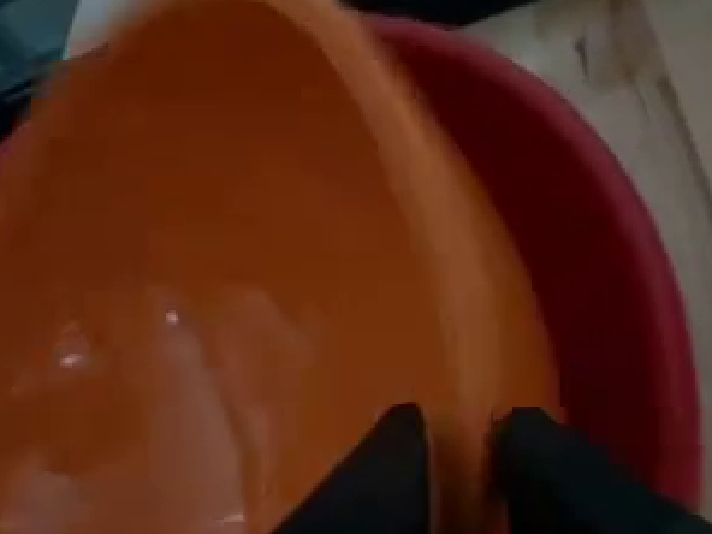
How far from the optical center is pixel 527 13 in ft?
1.175

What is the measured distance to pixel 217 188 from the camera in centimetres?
20.8

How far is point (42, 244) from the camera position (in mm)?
222

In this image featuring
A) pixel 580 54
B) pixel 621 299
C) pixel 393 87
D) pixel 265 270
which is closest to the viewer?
pixel 393 87

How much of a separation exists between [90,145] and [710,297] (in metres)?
0.194

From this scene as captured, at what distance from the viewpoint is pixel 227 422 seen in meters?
0.213

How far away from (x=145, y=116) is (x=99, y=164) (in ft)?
0.070

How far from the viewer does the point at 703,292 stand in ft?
0.817

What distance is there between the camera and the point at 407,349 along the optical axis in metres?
0.178

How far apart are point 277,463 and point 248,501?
0.54 inches

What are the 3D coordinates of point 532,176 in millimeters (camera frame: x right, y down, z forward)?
(43, -22, 187)

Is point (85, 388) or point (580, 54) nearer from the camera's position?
point (85, 388)

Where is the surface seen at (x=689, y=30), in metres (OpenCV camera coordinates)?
(0.135, -0.096, 0.313)

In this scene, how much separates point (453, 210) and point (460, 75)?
3.91 inches

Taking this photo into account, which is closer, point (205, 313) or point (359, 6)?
point (205, 313)

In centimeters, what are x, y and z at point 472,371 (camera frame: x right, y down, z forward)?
(1.6, 1.4, 10.2)

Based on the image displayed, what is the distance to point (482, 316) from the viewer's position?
10.5 cm

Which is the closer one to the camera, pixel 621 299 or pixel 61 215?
pixel 621 299

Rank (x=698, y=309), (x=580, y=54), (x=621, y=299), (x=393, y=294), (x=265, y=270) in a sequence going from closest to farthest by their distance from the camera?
(x=621, y=299) < (x=393, y=294) < (x=265, y=270) < (x=698, y=309) < (x=580, y=54)

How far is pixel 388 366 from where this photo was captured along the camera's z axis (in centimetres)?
18.3

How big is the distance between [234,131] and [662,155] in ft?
0.553

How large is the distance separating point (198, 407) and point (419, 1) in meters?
0.231

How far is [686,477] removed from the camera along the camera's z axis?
0.129 metres
